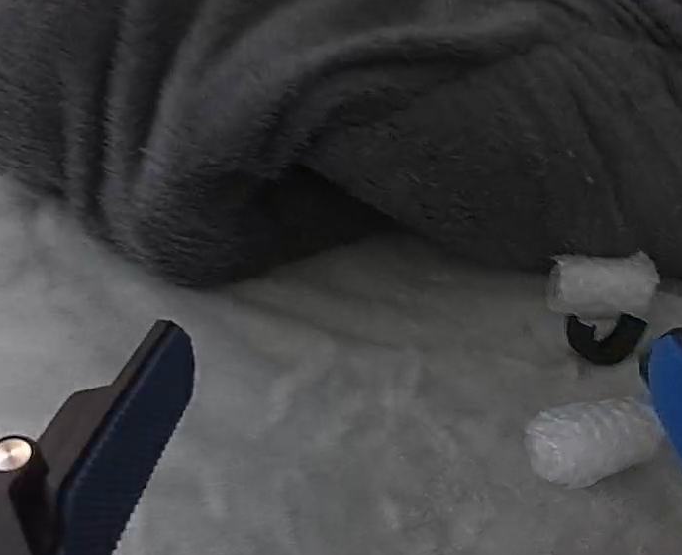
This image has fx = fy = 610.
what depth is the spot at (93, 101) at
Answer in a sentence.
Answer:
The spot at (93, 101) appears at a camera distance of 285 millimeters.
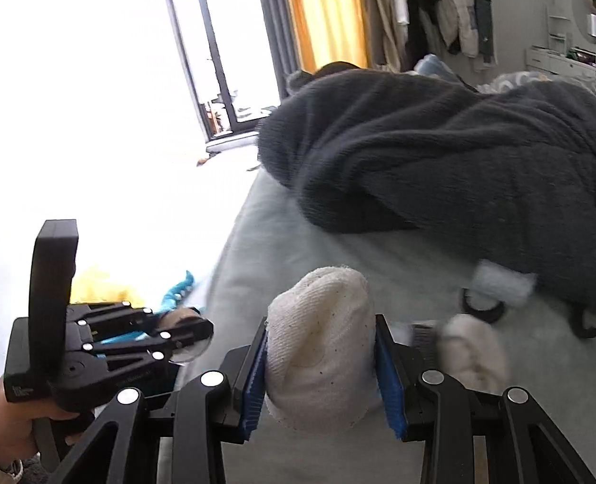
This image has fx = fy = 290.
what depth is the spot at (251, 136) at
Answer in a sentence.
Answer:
The spot at (251, 136) appears at a camera distance of 2165 millimeters.
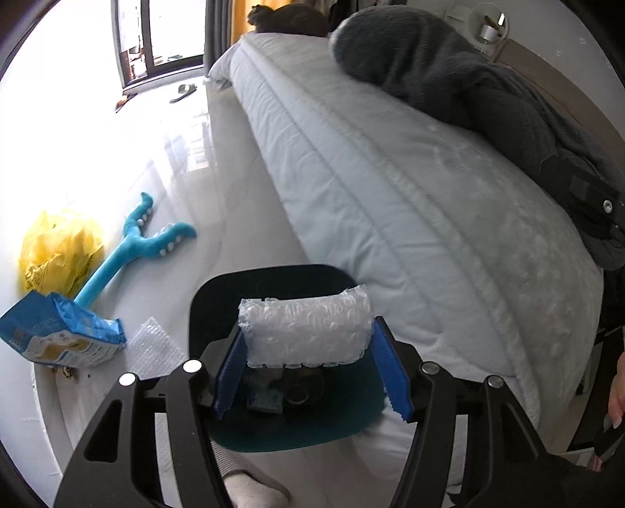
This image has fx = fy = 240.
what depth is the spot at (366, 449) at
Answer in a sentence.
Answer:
The spot at (366, 449) appears at a camera distance of 222 millimeters.
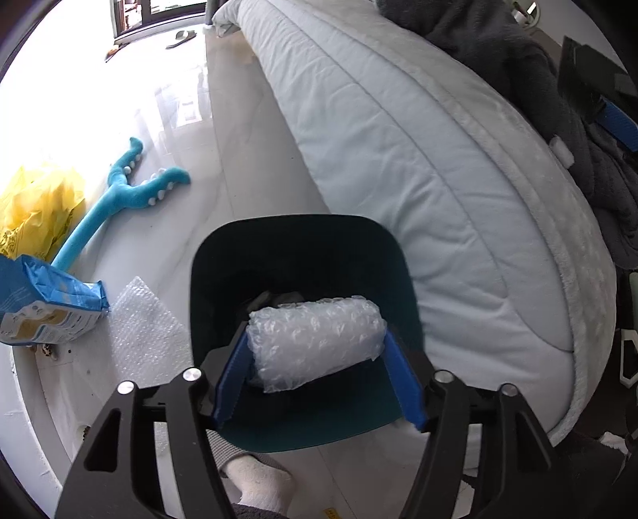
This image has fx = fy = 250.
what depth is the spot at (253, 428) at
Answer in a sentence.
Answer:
The spot at (253, 428) appears at a camera distance of 198 millimeters.
